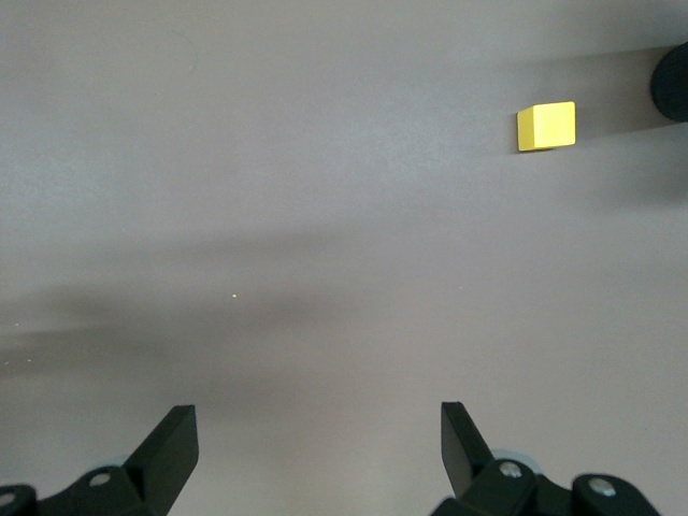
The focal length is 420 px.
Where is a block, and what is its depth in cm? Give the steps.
Location: (546, 125)
Edge pixels: (544, 103), (548, 148)
Apparent size = √((548 − 544)² + (148 − 103)²) = 45 px
Actual size ≈ 5.3 cm
Distance from the camera = focal length × actual size ÷ apparent size = 420 × 5.3 ÷ 45 = 49.5 cm
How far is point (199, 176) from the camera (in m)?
0.55
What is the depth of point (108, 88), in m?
0.53
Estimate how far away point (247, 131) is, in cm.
54.0
